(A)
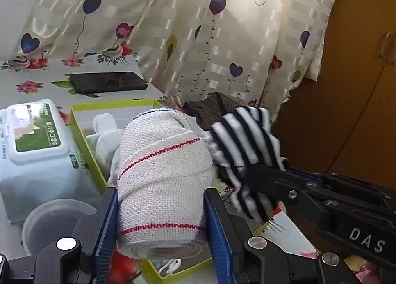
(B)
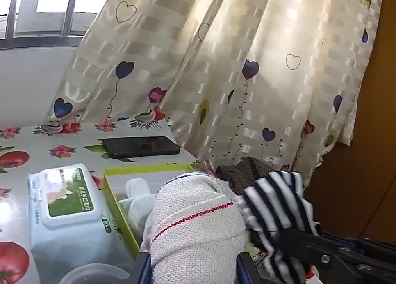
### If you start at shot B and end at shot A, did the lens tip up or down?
Down

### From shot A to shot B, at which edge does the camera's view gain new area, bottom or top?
Top

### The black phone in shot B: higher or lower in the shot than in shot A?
Lower

